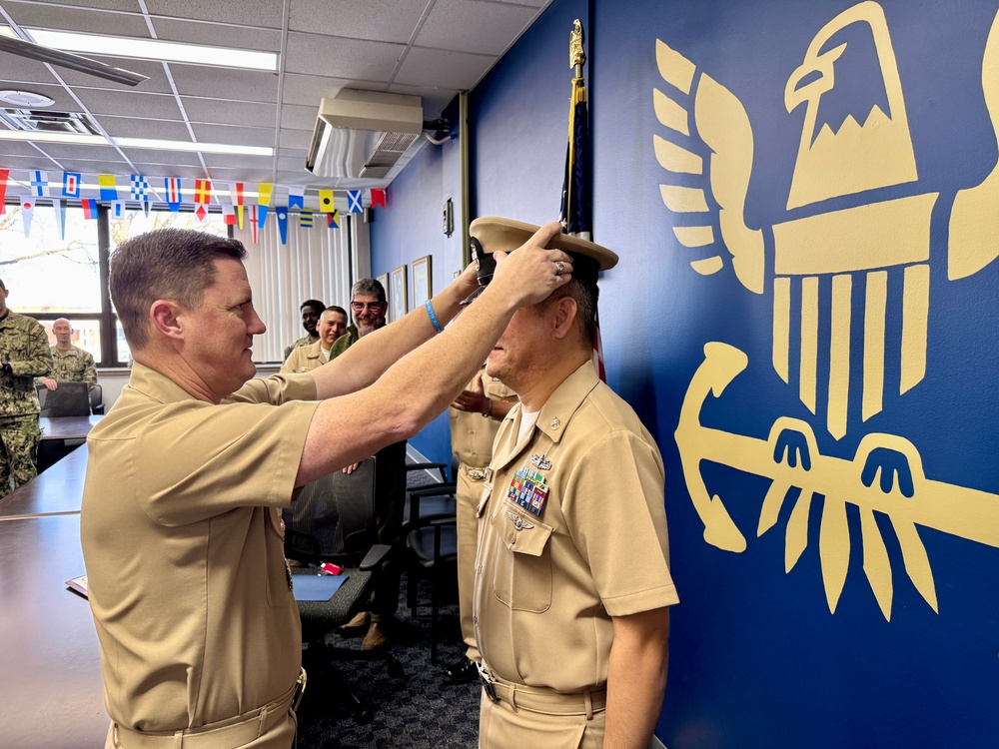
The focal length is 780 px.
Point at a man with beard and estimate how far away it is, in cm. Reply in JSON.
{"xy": [384, 476], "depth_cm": 317.7}
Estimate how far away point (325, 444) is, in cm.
122.6
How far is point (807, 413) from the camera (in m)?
1.723
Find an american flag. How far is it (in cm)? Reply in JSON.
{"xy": [581, 172], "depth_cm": 255.1}
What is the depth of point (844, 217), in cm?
160.8
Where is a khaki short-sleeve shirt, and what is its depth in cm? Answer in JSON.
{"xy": [194, 548], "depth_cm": 128.4}
